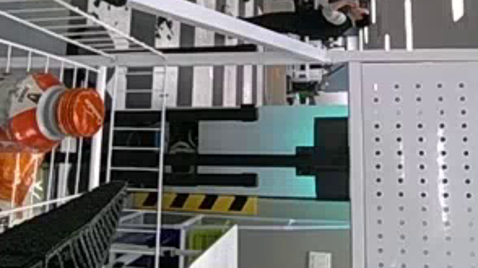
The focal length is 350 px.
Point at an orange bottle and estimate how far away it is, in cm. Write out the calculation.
Location: (30, 112)
Opposite edges: (38, 73), (38, 151)
Apparent size = 151 - 73 = 78 px
Real size ~ 6.0 cm
Distance = focal length * real size / apparent size = 350 * 6.0 / 78 = 26.9 cm
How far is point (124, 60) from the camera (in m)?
0.49
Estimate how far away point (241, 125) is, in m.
2.19
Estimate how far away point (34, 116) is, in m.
0.26
